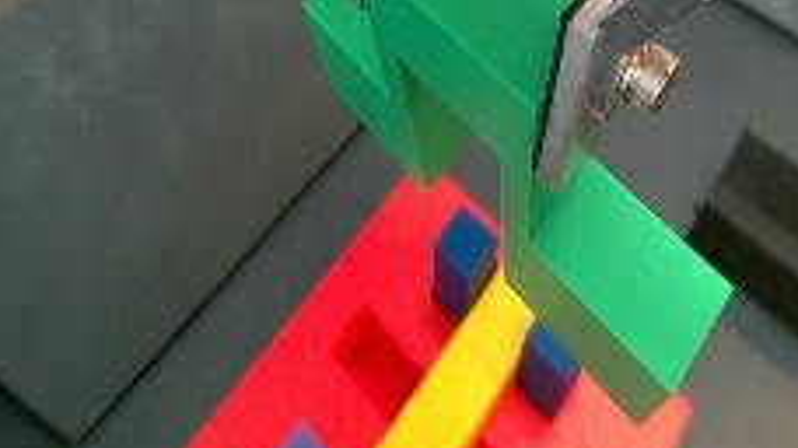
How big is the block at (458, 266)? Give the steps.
Real span ≈ 5.3 cm
Edges: (438, 297), (485, 227)
Span in the image = √((485 - 438)² + (297 - 227)²) = 84 px
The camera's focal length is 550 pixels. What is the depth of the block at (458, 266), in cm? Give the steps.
Depth = focal length · real span / span in the image = 550 · 5.3 / 84 = 34.7 cm
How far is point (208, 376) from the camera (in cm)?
41.9
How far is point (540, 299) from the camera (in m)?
0.21
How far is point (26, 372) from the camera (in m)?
0.38
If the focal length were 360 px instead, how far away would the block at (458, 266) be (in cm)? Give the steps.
Depth = focal length · real span / span in the image = 360 · 5.3 / 84 = 22.7 cm
